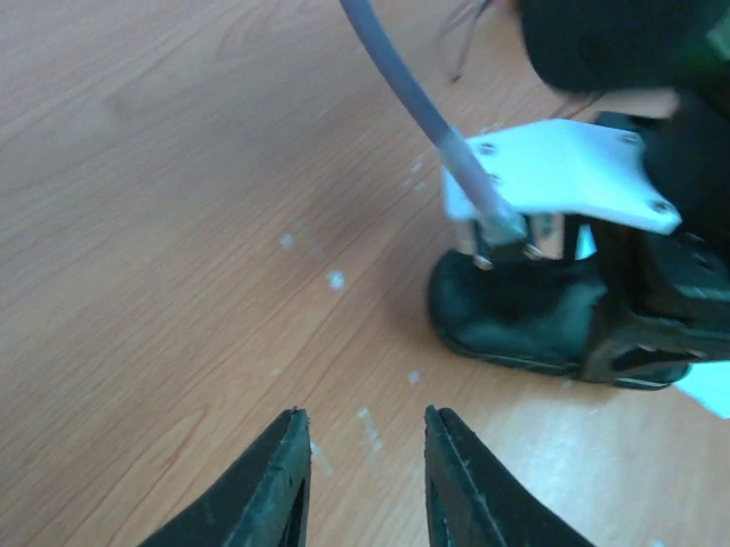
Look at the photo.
The case located at (513, 319) — depth (centimeters)? 24.2
whats closer to the camera the spot at pixel (234, 457) or the spot at pixel (511, 449) spot at pixel (234, 457)
For this image, determine the depth of the spot at pixel (513, 439). I need it in centimeters. 24.3
Estimate depth: the spot at pixel (159, 516). I need it in centimeters. 18.8
If you stretched a string from the case located at (513, 319) straight to the spot at pixel (542, 483), how long would it be (centimeters)? 8.8
Tell me the distance between the camera and the spot at pixel (542, 483). I need it in centimeters. 23.5
For this image, determine the depth of the spot at pixel (23, 57). I need it in centimeters. 28.6
How far is it from the spot at pixel (234, 457) over to the spot at pixel (159, 516) (centimeters)? 3.7
